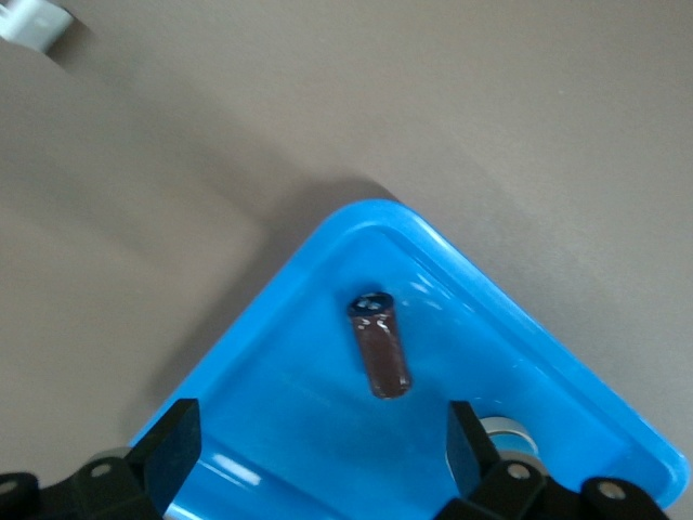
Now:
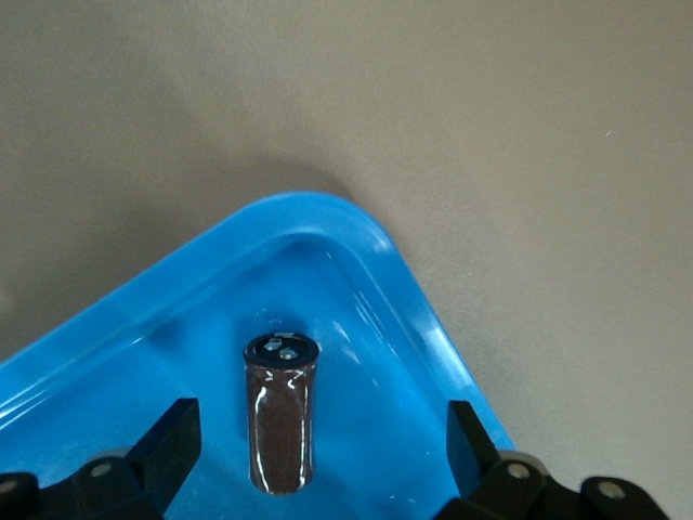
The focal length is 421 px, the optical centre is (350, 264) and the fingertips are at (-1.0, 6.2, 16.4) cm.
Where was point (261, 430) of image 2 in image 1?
[369, 357]
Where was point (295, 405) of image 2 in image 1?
[387, 337]
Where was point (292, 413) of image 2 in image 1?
[387, 342]
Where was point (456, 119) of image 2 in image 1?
[445, 120]
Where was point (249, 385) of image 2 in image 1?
[354, 330]
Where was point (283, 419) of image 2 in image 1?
[381, 347]
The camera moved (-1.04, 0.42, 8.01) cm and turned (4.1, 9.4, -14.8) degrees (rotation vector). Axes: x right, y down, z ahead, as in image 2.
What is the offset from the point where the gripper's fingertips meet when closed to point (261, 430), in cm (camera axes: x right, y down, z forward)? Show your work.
Same point in image 1: (369, 357)
Lens distortion: small
Without the rotation = (369, 357) rotated by (-4.1, -9.4, 14.8) degrees = (271, 383)
Shift in y = 383 - 430 = -47 px
Pixels from centre = 383 - 264 = 119 px
Depth = (focal length * move down - pixels from centre * move ahead) / shift = (421 * 0.42 - 119 * 8.01) / (-47) = (176.82 - 953.19) / (-47) = -776.37 / (-47) = 16.5 cm
Right of the camera = (x - centre x) * depth / focal length = (261 - 350) * 16.5 / 421 = -3.5 cm
Down from the camera = (y - centre y) * depth / focal length = (430 - 264) * 16.5 / 421 = 6.5 cm
Offset = (right, down, depth) - fingertips = (-3.5, 6.5, 16.5) - (-1.0, 6.2, 16.4) = (-2.5, 0.3, 0.1) cm
Is that point where the fingertips would close? maybe
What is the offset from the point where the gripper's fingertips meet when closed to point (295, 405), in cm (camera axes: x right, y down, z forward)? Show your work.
Same point in image 1: (387, 337)
Lens distortion: small
Without the rotation = (387, 337) rotated by (-4.1, -9.4, 14.8) degrees = (294, 367)
Shift in y = 367 - 405 = -38 px
Pixels from centre = 367 - 264 = 103 px
Depth = (focal length * move down - pixels from centre * move ahead) / shift = (421 * 0.42 - 103 * 8.01) / (-38) = (176.82 - 825.03) / (-38) = -648.21 / (-38) = 17.1 cm
Right of the camera = (x - centre x) * depth / focal length = (295 - 350) * 17.1 / 421 = -2.2 cm
Down from the camera = (y - centre y) * depth / focal length = (405 - 264) * 17.1 / 421 = 5.7 cm
Offset = (right, down, depth) - fingertips = (-2.2, 5.7, 17.1) - (-1.0, 6.2, 16.4) = (-1.2, -0.5, 0.7) cm
Is that point where the fingertips would close? maybe
